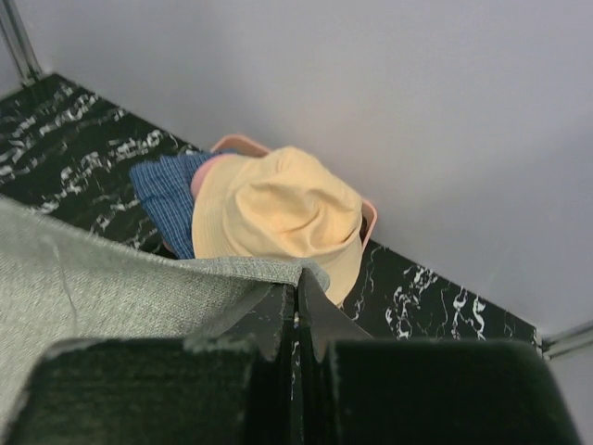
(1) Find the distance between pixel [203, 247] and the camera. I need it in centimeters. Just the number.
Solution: 46.3
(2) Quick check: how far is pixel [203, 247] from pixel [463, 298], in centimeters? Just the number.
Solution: 49.6
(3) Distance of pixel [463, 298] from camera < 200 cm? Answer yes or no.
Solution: Yes.
